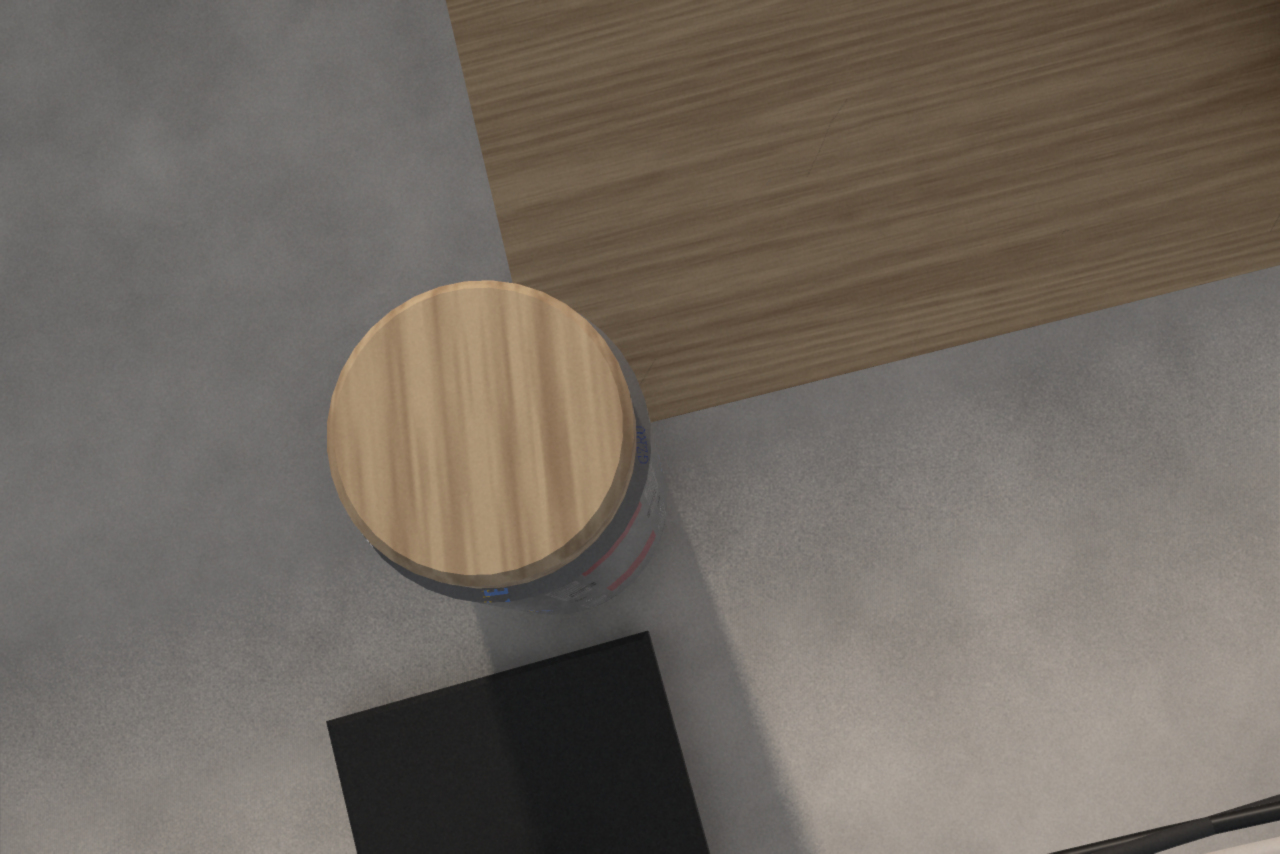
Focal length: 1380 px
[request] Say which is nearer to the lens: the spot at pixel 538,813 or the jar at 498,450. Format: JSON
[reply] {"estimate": "jar at 498,450"}
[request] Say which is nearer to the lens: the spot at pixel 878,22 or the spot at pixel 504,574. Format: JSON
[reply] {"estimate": "spot at pixel 504,574"}
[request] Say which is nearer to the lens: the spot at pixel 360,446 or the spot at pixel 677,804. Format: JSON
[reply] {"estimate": "spot at pixel 360,446"}
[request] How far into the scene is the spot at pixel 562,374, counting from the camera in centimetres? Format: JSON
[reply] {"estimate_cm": 26.7}
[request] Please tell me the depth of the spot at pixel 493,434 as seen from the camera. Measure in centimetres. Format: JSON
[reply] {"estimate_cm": 26.6}
